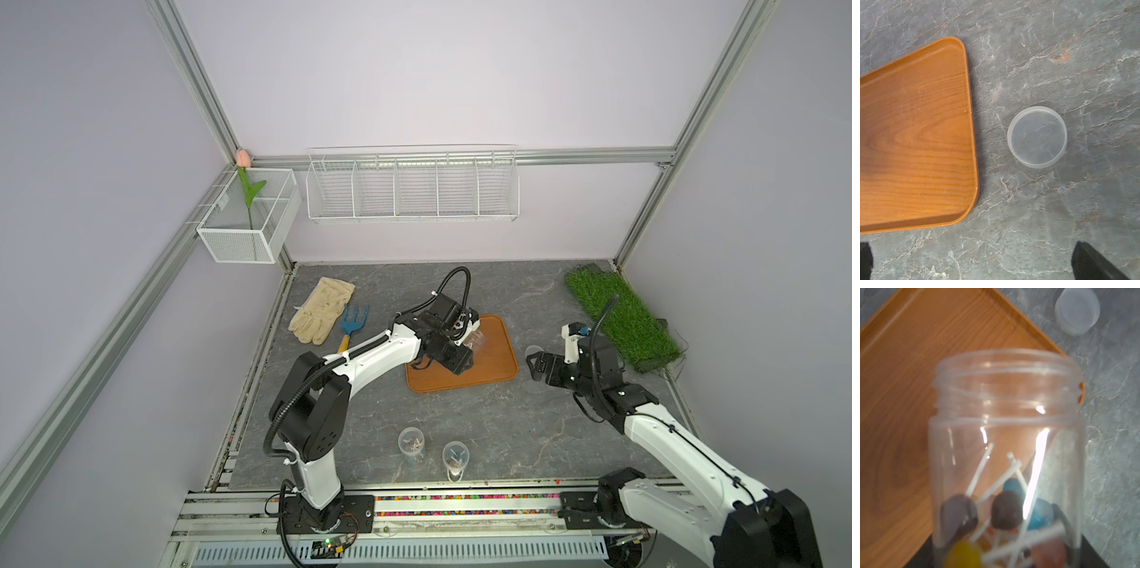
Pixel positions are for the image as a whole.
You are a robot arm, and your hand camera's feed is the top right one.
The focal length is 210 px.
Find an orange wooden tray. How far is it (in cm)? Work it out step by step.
Pixel: (897, 150)
Edge pixels: (873, 71), (889, 231)
Size in pixels = sqrt((889 - 873)^2 + (231 - 71)^2) = 161 px
Real size: about 22.7 cm
Depth = focal length * real size / size in pixels = 210 * 22.7 / 161 = 29.6 cm
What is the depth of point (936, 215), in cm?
22.9
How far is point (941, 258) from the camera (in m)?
0.216
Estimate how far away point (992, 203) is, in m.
0.210
